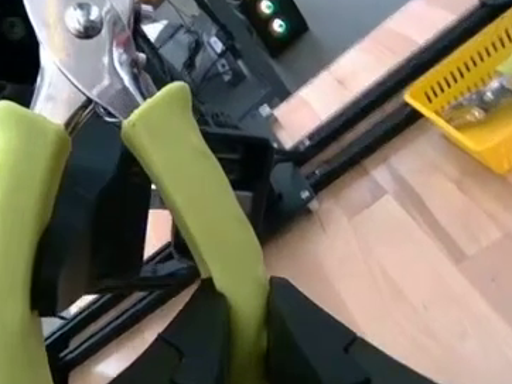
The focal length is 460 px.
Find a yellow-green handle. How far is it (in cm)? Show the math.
Pixel: (210, 246)
Opposite edges: (152, 97), (265, 371)
Size in pixels = √((265 − 152)² + (371 − 97)²) = 296 px
Real size ≈ 6.4 cm
Depth = focal length × real size ÷ size in pixels = 460 × 6.4 ÷ 296 = 9.9 cm
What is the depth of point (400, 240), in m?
0.424
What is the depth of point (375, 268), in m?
0.425
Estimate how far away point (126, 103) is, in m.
0.149
